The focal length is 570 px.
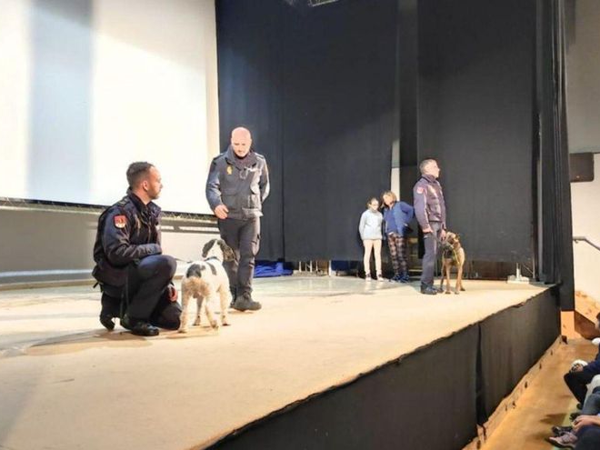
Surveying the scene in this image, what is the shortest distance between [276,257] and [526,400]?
5341 millimetres

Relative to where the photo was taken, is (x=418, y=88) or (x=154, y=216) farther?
(x=418, y=88)

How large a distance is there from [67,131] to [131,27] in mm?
1951

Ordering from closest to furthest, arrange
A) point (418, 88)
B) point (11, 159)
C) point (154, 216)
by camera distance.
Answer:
point (154, 216), point (11, 159), point (418, 88)

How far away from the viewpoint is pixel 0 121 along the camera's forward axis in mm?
6216

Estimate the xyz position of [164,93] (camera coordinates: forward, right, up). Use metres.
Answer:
(8.35, -2.02, 1.96)

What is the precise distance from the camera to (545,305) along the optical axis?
599 centimetres

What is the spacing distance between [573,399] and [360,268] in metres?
5.27

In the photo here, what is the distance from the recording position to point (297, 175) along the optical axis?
910cm

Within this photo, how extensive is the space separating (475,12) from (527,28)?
2.43ft

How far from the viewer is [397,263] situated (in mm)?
8203

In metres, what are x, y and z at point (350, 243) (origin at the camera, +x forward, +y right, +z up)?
(8.73, 0.77, -0.28)

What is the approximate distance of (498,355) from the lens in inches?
153

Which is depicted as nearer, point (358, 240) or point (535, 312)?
point (535, 312)

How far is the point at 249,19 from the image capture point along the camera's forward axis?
9473 mm

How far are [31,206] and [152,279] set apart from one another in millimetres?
4276

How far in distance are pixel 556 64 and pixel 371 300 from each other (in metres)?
3.83

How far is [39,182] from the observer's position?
21.8 feet

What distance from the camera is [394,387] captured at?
90.2 inches

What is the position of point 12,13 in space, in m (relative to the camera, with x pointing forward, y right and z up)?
(6.38, -3.29, 2.42)

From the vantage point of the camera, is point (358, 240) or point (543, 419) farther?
point (358, 240)

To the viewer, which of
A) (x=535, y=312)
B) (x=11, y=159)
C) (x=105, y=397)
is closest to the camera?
(x=105, y=397)

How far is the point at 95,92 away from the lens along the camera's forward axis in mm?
7308
